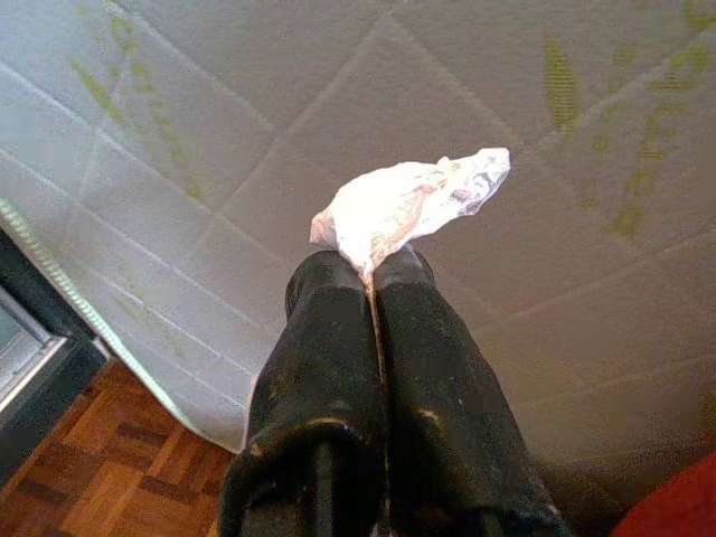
Comparing the crumpled paper wad at x=407, y=205 and the point at x=300, y=140, the more distant object is the point at x=300, y=140.
Of the point at x=568, y=33 and the point at x=11, y=235, the one nearer the lens is the point at x=568, y=33.
The estimated depth of the point at x=611, y=48 from the camera is 17.2 centimeters.
The point at x=653, y=123 is at a depth of 18.6 centimeters.
Between the point at x=143, y=159 and the point at x=649, y=161, the greater distance from the camera belongs to the point at x=143, y=159.
The distance of the crumpled paper wad at x=407, y=205 from the point at x=653, y=123 is about 15.4 centimeters.
